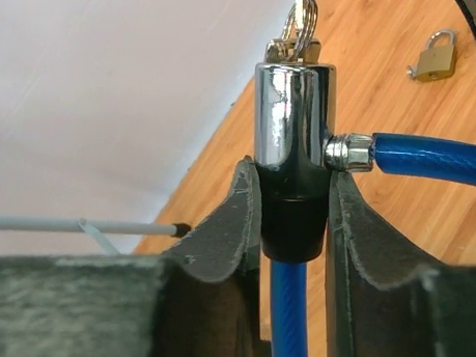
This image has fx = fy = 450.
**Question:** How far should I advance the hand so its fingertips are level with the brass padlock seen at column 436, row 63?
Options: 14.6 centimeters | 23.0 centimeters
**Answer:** 23.0 centimeters

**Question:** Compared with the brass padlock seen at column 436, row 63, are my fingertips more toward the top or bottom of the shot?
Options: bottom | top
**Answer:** bottom

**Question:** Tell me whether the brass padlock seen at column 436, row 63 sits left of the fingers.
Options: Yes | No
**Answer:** No

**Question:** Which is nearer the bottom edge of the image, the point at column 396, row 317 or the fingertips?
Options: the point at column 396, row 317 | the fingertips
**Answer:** the point at column 396, row 317

